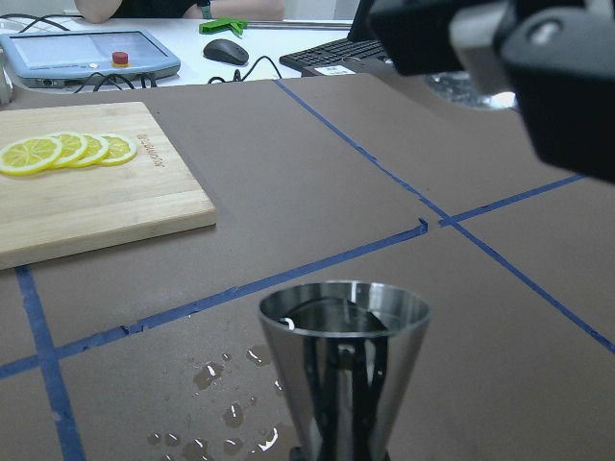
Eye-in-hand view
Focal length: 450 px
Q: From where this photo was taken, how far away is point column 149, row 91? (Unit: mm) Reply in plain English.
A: Looks like 618 mm.
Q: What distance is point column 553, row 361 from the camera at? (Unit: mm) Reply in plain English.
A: It's about 356 mm away.
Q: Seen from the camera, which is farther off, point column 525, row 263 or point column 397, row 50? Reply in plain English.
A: point column 525, row 263
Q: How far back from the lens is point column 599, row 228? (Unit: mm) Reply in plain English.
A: Point column 599, row 228 sits about 534 mm away.
